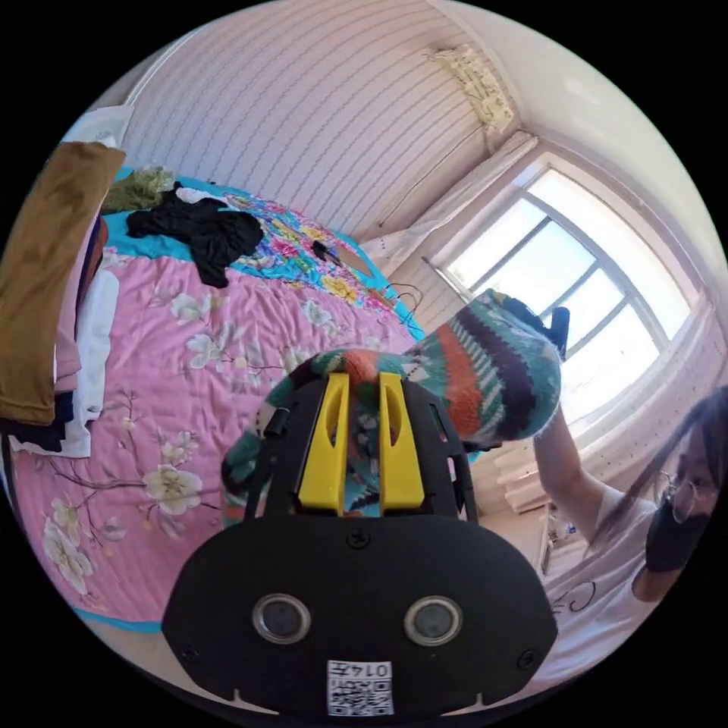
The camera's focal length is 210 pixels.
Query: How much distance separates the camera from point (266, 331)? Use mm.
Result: 618
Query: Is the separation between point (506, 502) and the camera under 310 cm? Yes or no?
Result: yes
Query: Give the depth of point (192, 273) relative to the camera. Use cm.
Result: 52.1
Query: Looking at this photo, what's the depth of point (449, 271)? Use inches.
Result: 90.8
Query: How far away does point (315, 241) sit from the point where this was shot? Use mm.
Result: 1291
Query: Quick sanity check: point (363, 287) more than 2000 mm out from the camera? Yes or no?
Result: no
